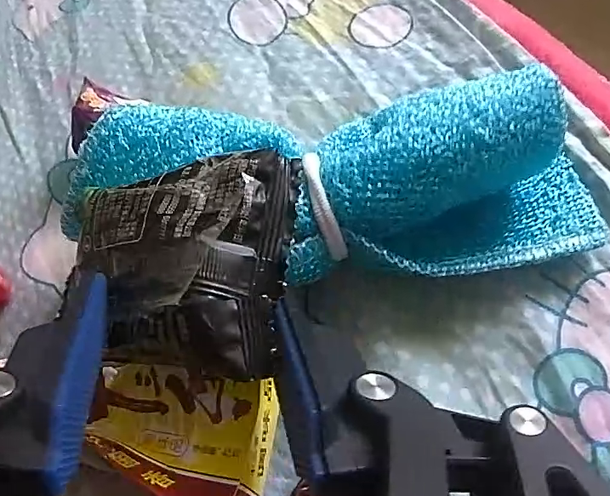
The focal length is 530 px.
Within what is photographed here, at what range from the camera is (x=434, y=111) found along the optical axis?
139 mm

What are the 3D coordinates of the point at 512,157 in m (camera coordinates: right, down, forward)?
(0.057, -0.022, 0.133)

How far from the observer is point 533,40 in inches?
7.63

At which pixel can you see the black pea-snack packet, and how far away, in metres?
(189,228), 0.113 metres

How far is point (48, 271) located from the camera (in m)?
0.181

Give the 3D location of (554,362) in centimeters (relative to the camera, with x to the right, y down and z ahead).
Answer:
(7.3, 3.5, 13.6)

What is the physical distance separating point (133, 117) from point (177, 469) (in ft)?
0.323

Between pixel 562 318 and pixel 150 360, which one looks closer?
pixel 150 360

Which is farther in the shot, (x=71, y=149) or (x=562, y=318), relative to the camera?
(x=71, y=149)

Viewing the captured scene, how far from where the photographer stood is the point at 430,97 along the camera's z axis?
14.5cm

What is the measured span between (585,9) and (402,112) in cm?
113.1

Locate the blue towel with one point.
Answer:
(436, 168)

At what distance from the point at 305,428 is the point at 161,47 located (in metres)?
0.206

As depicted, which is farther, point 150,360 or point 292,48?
point 292,48

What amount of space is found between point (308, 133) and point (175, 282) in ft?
0.339

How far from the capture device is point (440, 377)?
141mm

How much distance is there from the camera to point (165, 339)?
0.352 feet

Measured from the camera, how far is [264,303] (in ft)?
0.360

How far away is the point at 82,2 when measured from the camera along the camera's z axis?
10.47 inches
